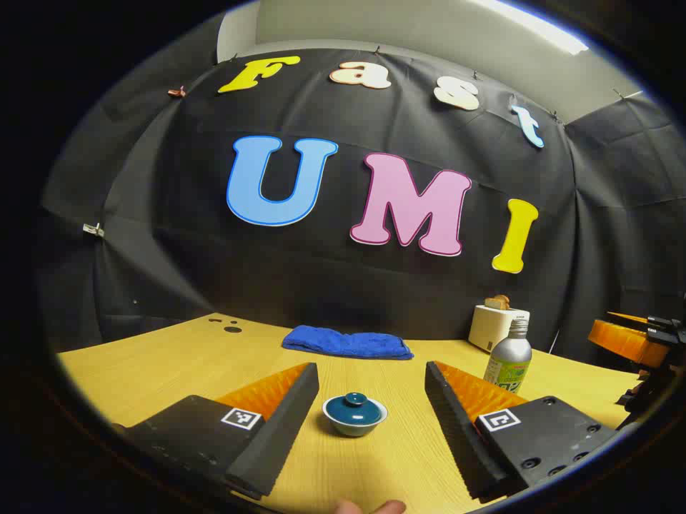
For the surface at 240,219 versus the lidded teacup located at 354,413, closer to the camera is the lidded teacup located at 354,413.
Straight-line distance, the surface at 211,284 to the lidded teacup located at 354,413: 68cm.
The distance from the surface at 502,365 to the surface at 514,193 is 80cm.
